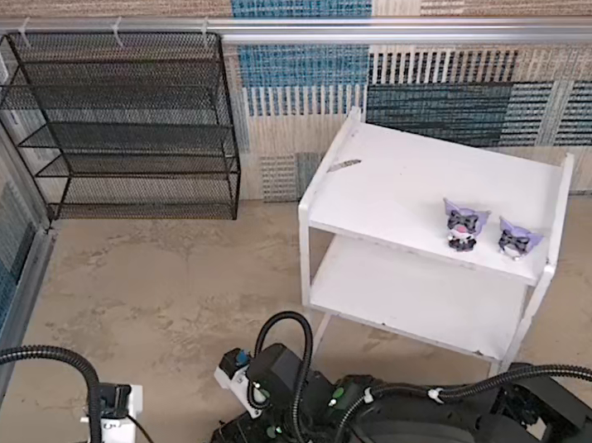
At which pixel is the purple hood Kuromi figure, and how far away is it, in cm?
(513, 241), 68.0 cm
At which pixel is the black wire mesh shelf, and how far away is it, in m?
(113, 135), 1.140 m
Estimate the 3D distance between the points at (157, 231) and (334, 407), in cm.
63.7
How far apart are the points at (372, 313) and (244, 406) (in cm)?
21.3
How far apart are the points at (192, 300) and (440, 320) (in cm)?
45.0
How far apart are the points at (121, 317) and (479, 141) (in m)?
0.721
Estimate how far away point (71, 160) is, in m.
1.155
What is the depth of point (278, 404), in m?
0.753
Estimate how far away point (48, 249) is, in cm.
119.5
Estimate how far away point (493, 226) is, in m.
0.694
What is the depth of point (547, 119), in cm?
114.0
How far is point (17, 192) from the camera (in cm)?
118.7
